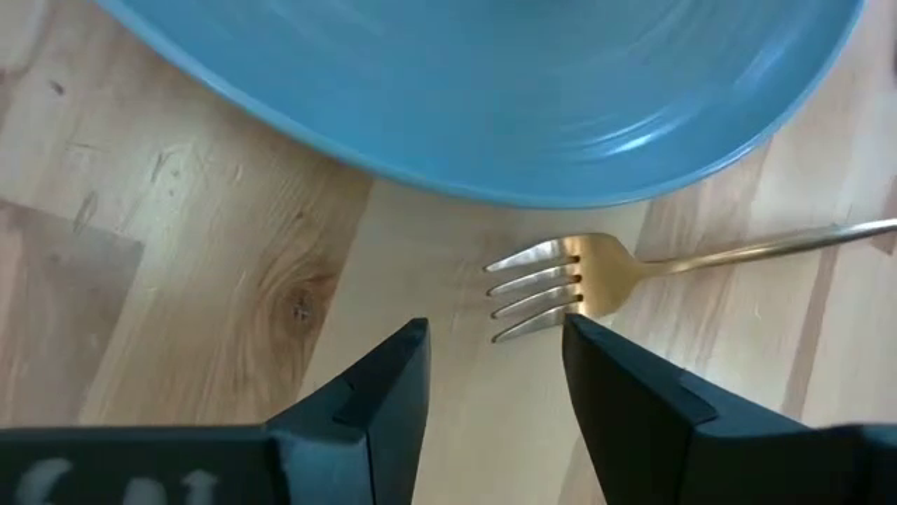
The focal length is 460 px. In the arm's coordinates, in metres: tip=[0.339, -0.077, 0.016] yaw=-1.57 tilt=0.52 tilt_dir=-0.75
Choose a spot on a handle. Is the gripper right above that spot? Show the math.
Handle: pixel (815, 239)
Going straight down, the gripper lands at: (460, 326)
Offset right in the image ≈ 0.152 m
Offset up in the image ≈ 0.028 m
Image right, in the arm's axes = (cos(yaw), sin(yaw)) = (cos(-1.57), sin(-1.57)) = (0.001, -1.000)
Image up, in the arm's axes = (-sin(yaw), cos(yaw)) = (1.000, 0.001)
Move = offset right × image right + offset up × image up = 0.152 × (0.001, -1.000) + 0.028 × (1.000, 0.001) = (0.028, -0.152) m
New position = tip + move = (0.339, -0.077) + (0.028, -0.152) = (0.367, -0.229) m
Length of the move = √(0.028² + (-0.152)²) = 0.155 m
Lined up (within 0.02 m)? 0.155 ≥ 0.02, so no
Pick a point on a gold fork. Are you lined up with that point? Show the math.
Gold fork: pixel (590, 278)
Going straight down, the gripper lands at: (460, 326)
Offset right in the image ≈ 0.042 m
Offset up in the image ≈ 0.013 m
Image right, in the arm's axes = (cos(yaw), sin(yaw)) = (cos(-1.57), sin(-1.57)) = (0.001, -1.000)
Image up, in the arm's axes = (-sin(yaw), cos(yaw)) = (1.000, 0.001)
Move = offset right × image right + offset up × image up = 0.042 × (0.001, -1.000) + 0.013 × (1.000, 0.001) = (0.013, -0.042) m
New position = tip + move = (0.339, -0.077) + (0.013, -0.042) = (0.352, -0.119) m
Length of the move = √(0.013² + (-0.042)²) = 0.044 m
Lined up (within 0.02 m)? 0.044 ≥ 0.02, so no
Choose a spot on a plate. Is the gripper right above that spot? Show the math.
Plate: pixel (562, 104)
Going straight down, the gripper lands at: (460, 326)
Offset right in the image ≈ 0.025 m
Offset up in the image ≈ 0.062 m
Image right, in the arm's axes = (cos(yaw), sin(yaw)) = (cos(-1.57), sin(-1.57)) = (0.001, -1.000)
Image up, in the arm's axes = (-sin(yaw), cos(yaw)) = (1.000, 0.001)
Move = offset right × image right + offset up × image up = 0.025 × (0.001, -1.000) + 0.062 × (1.000, 0.001) = (0.062, -0.025) m
New position = tip + move = (0.339, -0.077) + (0.062, -0.025) = (0.401, -0.102) m
Length of the move = √(0.062² + (-0.025)²) = 0.067 m
Lined up (within 0.02 m)? 0.067 ≥ 0.02, so no
